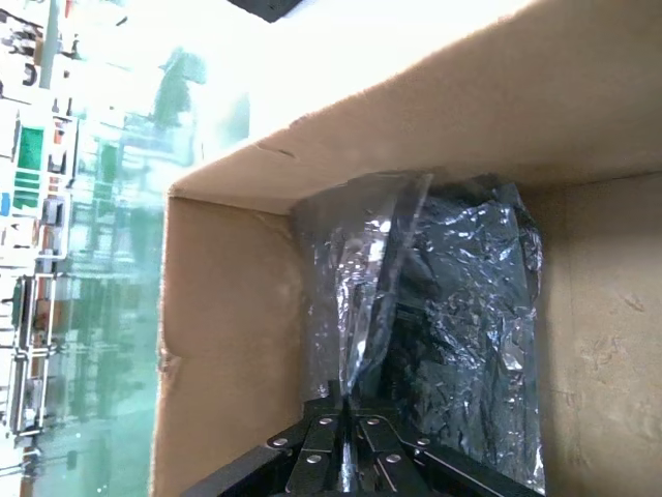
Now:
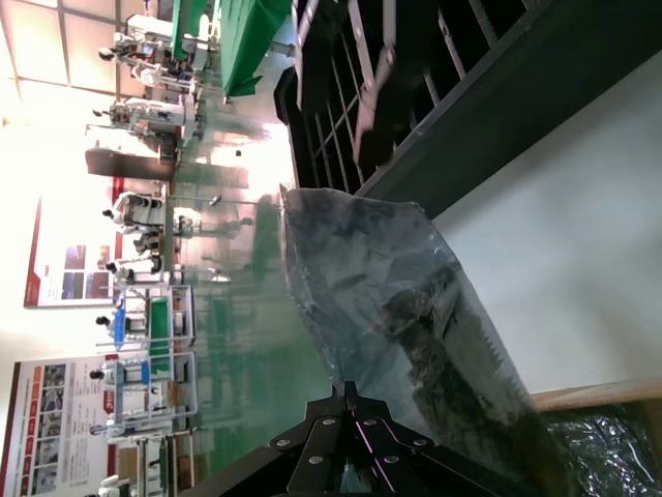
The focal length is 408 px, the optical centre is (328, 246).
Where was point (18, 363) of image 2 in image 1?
out of view
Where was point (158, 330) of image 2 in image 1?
[28, 161]
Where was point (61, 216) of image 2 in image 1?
out of view
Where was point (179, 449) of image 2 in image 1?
[39, 292]
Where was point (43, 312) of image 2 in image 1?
out of view
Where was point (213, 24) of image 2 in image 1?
out of view
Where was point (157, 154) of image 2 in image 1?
out of view
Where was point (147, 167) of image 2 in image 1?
out of view
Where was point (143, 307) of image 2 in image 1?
[12, 129]
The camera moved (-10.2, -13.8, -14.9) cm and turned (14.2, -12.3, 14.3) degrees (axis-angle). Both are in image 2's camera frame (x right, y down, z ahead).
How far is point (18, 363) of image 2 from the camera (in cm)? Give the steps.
Match in image 1: out of view, so can't triangulate
Estimated depth ≈ 567.3 cm
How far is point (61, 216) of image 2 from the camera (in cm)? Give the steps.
Match in image 1: out of view, so can't triangulate
Estimated depth ≈ 638.9 cm
